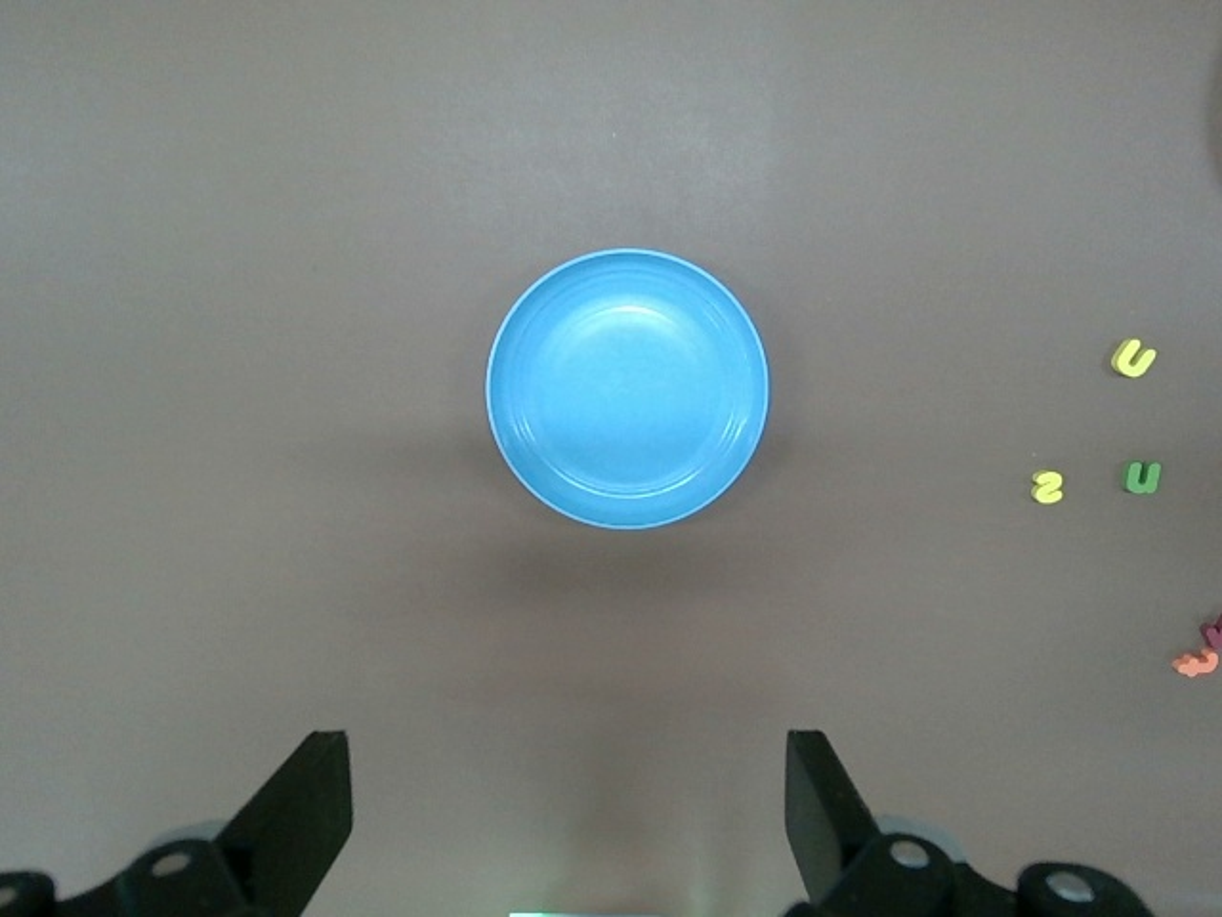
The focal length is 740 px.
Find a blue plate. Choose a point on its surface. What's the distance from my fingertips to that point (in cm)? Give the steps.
Where the fingertips would meet: pixel (570, 746), depth ≈ 16.4 cm
Blue plate: pixel (625, 363), depth ≈ 52.9 cm
Forward = object depth - fingertip depth = 52.9 - 16.4 = 36.5 cm
Right of the fingertips ≈ 1.6 cm
Down from the fingertips ≈ -13.6 cm
Total distance = √(forward² + right² + down²) = √(36.5² + 1.6² + (-13.6)²) = 39.0 cm
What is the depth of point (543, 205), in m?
0.51
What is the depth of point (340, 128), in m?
0.50
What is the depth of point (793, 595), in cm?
57.8
